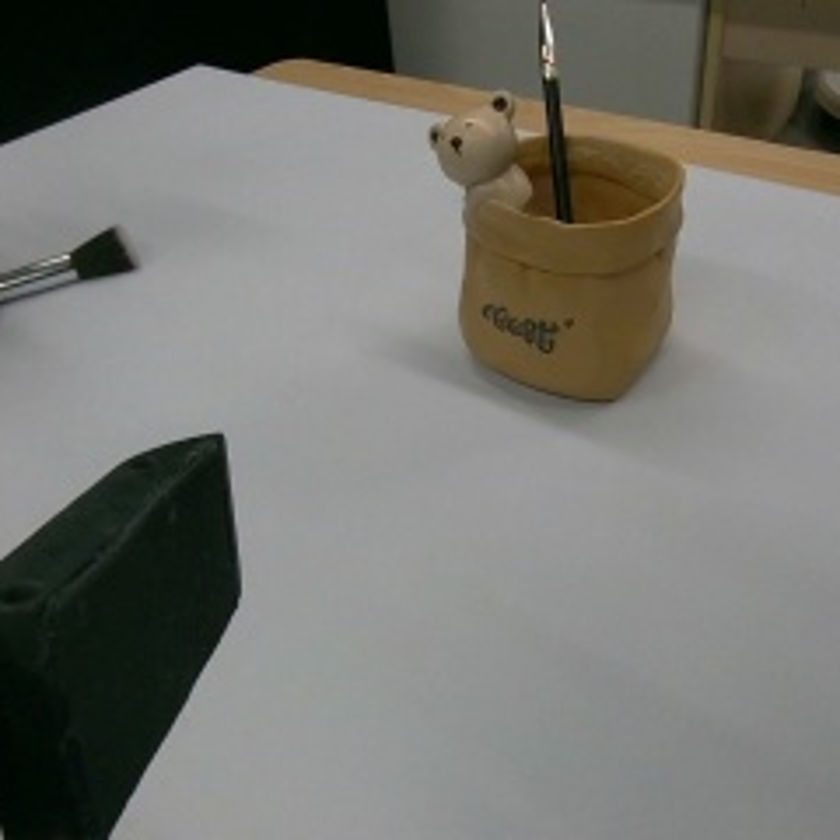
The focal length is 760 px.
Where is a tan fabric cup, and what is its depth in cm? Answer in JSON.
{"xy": [568, 285], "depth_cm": 25.7}
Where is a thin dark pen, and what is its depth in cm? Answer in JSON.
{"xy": [558, 134], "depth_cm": 28.7}
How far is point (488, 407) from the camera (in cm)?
29.6
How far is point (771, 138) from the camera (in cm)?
185.1
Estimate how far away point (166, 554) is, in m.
0.076
